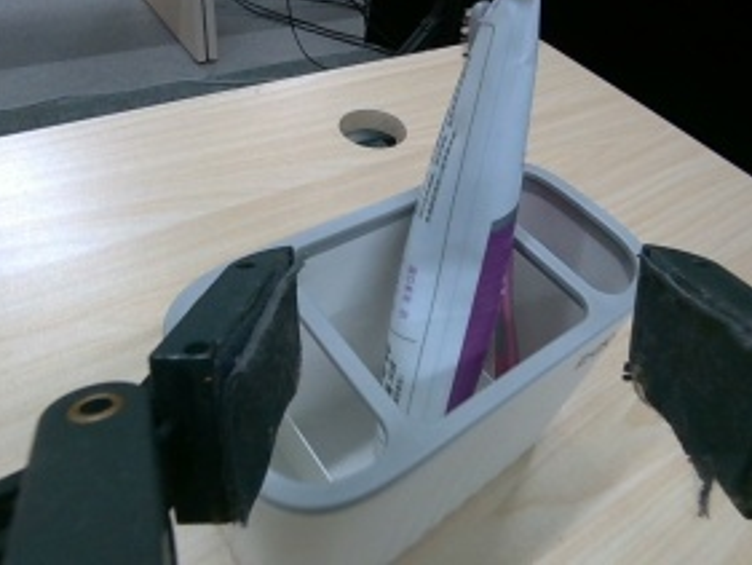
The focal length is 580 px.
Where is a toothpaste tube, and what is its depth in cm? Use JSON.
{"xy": [464, 220], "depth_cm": 18.0}
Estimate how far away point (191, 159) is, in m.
0.368
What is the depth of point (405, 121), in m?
0.443
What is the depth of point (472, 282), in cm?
18.7
